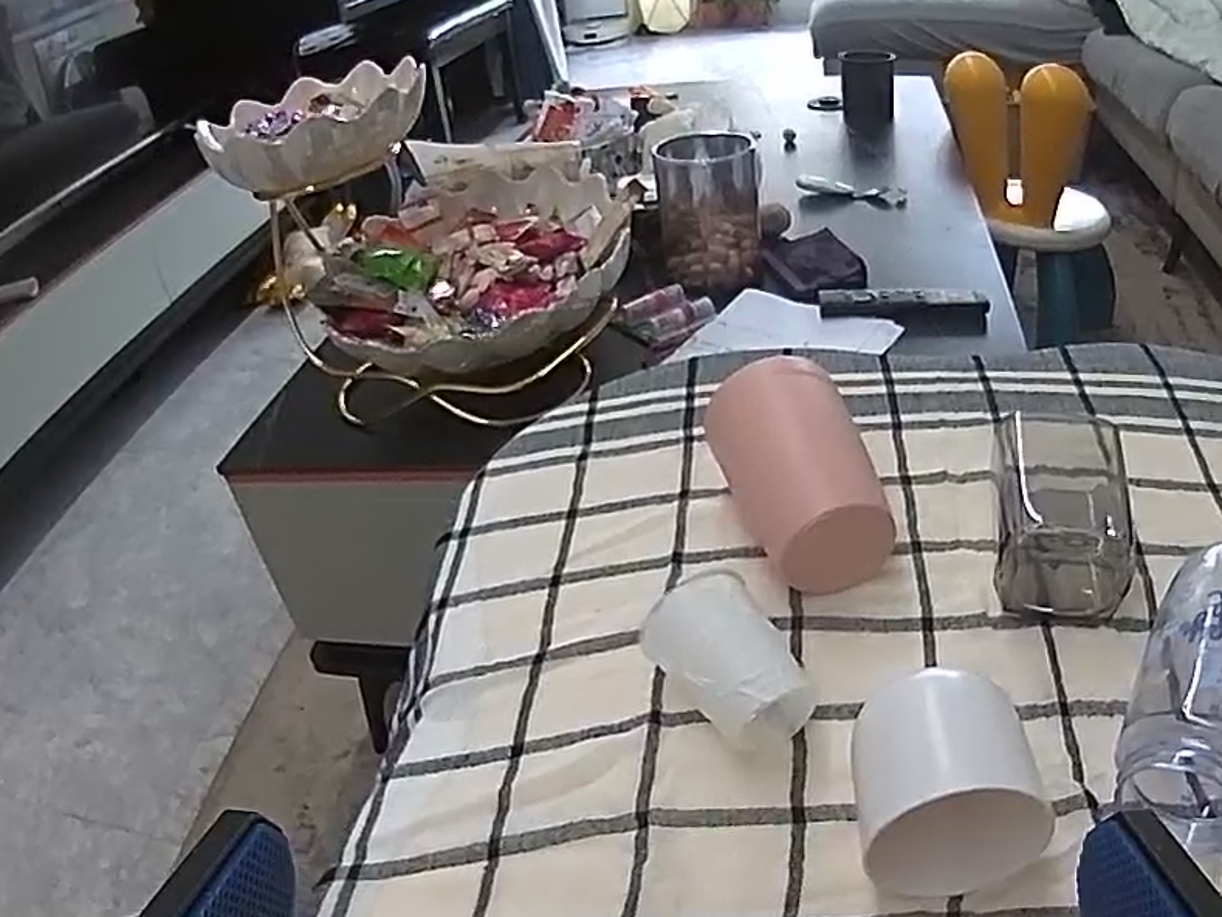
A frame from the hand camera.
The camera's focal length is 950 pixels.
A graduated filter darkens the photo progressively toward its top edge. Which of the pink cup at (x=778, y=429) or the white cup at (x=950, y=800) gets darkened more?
the pink cup
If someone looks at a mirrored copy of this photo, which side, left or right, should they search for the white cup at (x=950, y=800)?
left
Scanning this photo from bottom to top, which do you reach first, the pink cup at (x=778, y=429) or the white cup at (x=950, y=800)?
the white cup
